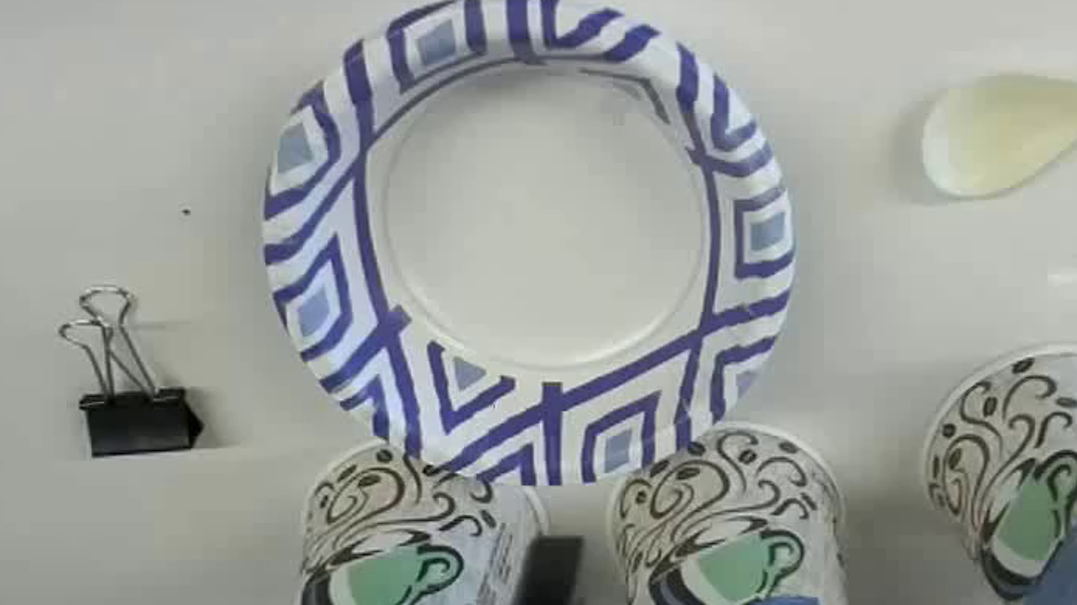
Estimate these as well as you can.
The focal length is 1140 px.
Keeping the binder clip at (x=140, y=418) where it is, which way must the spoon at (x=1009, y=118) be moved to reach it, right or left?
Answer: Left
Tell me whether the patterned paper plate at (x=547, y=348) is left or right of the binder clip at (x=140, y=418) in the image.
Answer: Right
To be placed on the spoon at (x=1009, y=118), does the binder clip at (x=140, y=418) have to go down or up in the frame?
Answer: Up
